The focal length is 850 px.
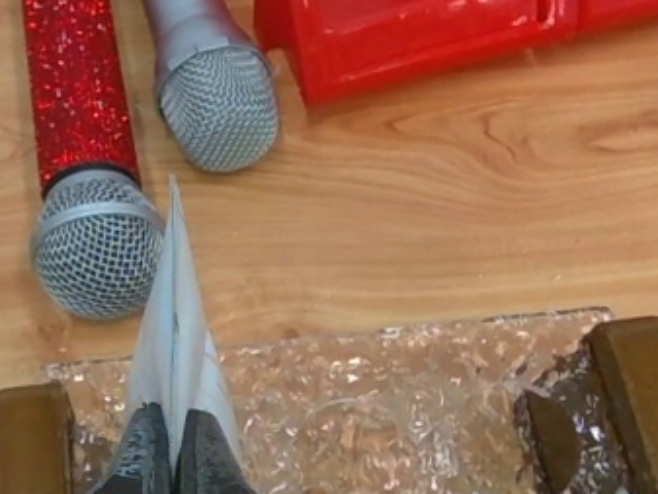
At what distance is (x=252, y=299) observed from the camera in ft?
1.083

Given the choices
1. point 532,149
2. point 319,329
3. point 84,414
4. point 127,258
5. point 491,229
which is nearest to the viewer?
point 84,414

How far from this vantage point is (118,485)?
101 millimetres

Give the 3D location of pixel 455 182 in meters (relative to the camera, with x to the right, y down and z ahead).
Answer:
(0.051, -0.026, 0.369)

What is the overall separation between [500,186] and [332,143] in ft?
0.235

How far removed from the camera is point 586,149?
38.5 cm

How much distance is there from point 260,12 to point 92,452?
224 mm

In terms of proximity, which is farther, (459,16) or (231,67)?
(459,16)

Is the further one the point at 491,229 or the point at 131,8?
the point at 131,8

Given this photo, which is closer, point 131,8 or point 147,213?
point 147,213

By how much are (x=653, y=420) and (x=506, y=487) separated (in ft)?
0.136

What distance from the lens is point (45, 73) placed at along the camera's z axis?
0.330 meters

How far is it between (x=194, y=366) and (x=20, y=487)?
0.093 meters

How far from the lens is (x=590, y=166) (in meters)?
0.380

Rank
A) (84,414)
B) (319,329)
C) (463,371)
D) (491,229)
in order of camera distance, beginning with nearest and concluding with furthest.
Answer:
(84,414) → (463,371) → (319,329) → (491,229)

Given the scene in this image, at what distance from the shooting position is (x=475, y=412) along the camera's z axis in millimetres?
248

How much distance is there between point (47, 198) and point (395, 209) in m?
0.141

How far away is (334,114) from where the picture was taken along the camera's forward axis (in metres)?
0.381

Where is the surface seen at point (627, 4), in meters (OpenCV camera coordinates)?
(0.121, -0.099, 0.386)

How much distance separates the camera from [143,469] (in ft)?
0.353

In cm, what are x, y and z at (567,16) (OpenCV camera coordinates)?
(9.4, -9.3, 37.6)

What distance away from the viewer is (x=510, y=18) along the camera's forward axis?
372mm

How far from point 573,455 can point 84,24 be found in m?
0.246
